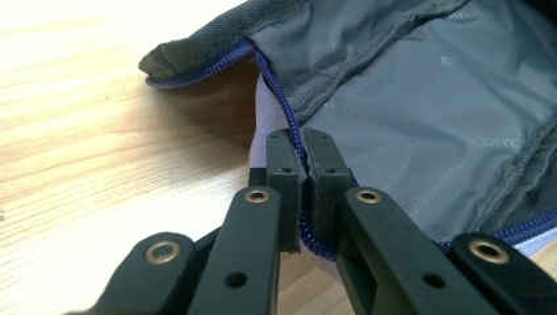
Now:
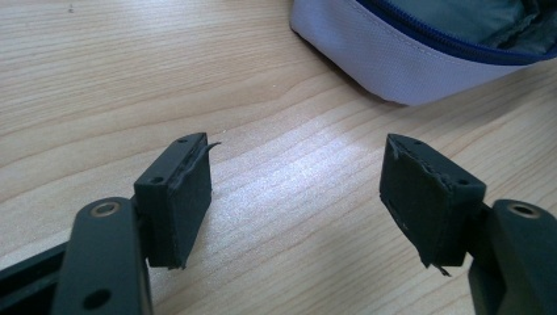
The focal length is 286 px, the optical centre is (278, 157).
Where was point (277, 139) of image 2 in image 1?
out of view
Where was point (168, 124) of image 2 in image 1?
out of view
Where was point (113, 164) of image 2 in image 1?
out of view
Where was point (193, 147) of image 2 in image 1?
on the gripper
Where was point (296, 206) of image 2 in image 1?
out of view
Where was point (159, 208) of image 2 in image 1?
on the gripper
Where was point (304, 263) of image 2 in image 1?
out of view
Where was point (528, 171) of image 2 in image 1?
out of view
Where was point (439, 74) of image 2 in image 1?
hidden
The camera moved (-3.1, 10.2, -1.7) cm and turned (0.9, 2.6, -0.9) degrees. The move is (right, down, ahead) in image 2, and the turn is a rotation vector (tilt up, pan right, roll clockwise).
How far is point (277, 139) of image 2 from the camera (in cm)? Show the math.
In image 1: out of view, so can't triangulate
Depth: about 13.3 cm
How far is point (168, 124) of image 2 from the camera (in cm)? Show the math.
In image 1: out of view, so can't triangulate
Depth: about 12.5 cm
